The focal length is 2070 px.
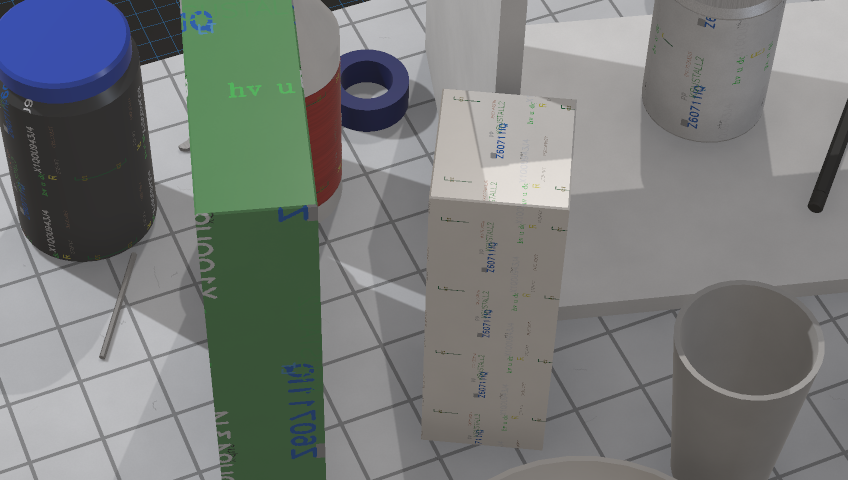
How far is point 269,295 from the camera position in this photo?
898mm

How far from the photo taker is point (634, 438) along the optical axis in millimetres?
1116

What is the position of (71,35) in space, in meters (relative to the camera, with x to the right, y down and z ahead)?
(-0.187, -0.108, 1.097)

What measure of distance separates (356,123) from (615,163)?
0.16 meters

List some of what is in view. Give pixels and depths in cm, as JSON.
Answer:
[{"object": "box", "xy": [495, 265], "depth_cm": 99.3}, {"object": "jar", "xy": [75, 128], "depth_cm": 109.5}]

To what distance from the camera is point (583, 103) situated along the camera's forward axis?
1.26 meters

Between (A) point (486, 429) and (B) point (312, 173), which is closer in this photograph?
(B) point (312, 173)

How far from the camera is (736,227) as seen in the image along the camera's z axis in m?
1.20

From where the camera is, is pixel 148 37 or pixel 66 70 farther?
pixel 148 37

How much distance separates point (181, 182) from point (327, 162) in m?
0.10

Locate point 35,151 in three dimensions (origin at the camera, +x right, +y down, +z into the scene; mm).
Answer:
(-208, -47, 1112)

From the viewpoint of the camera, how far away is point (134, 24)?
8.420 feet

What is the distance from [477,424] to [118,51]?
0.27 metres

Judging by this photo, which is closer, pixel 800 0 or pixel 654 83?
pixel 654 83

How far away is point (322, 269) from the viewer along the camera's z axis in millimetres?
1187

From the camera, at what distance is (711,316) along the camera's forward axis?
3.449ft

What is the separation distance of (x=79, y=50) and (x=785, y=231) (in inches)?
16.33

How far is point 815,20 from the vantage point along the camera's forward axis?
51.46 inches
